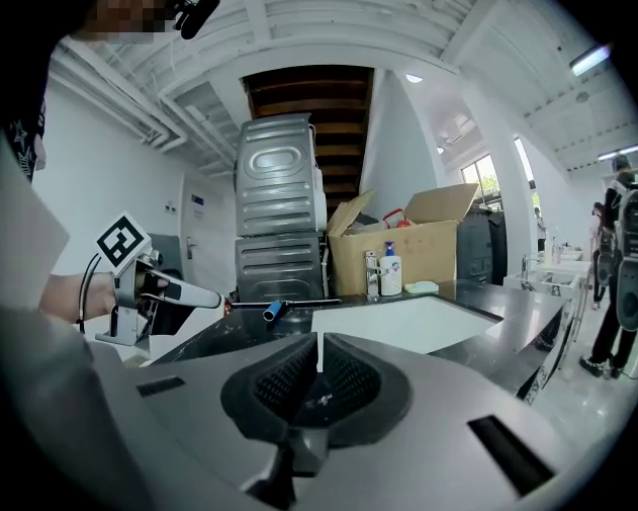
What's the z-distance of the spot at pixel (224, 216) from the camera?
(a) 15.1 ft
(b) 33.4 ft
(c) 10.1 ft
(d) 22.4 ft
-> c
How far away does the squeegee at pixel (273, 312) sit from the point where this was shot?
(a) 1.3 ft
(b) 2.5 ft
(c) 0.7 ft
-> a
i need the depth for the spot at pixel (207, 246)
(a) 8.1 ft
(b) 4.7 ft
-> a
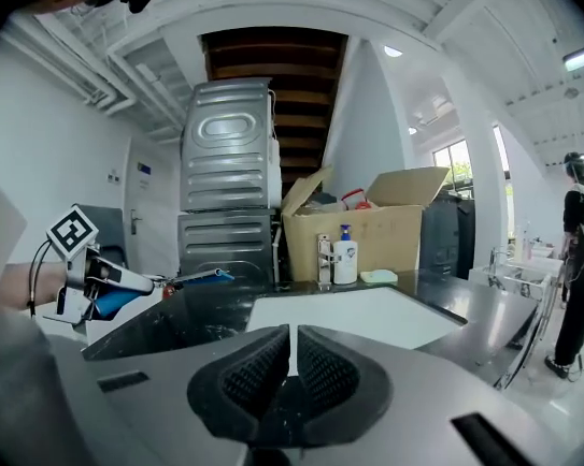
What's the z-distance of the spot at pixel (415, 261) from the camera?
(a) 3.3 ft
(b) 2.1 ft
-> b
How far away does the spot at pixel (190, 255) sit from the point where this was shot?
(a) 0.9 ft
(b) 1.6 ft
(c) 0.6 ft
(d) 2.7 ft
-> d
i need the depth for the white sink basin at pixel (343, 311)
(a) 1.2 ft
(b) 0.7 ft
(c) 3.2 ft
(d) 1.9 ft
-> a
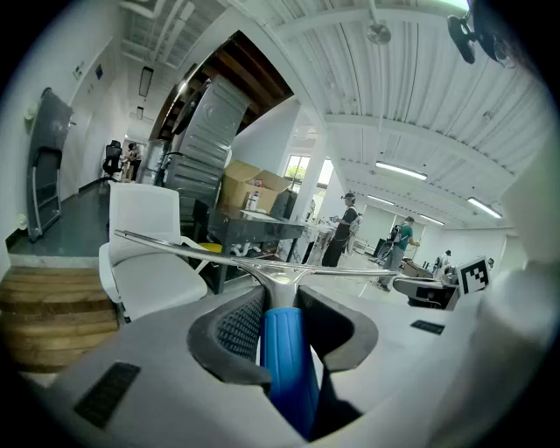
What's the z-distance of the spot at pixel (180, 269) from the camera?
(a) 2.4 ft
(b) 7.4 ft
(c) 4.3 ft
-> a
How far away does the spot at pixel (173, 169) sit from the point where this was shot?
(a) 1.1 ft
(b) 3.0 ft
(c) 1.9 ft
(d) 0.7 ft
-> b
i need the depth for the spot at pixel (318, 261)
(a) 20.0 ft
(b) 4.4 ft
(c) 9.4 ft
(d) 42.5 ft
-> c
